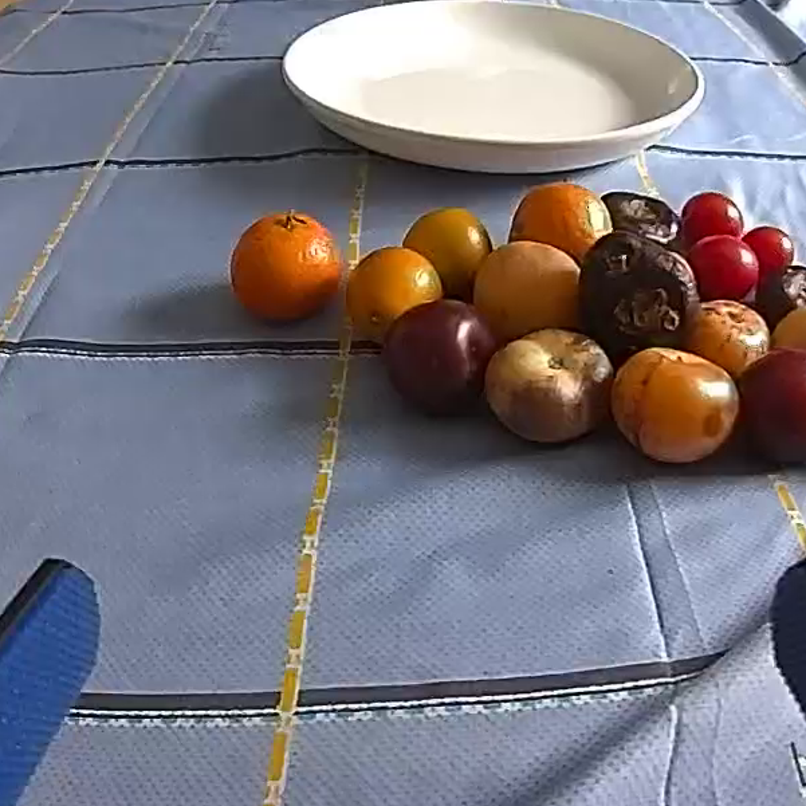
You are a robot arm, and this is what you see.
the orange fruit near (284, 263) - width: 0.046 metres
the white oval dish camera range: 0.531 metres
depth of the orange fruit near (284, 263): 0.326 metres
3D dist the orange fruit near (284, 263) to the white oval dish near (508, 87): 0.270 metres
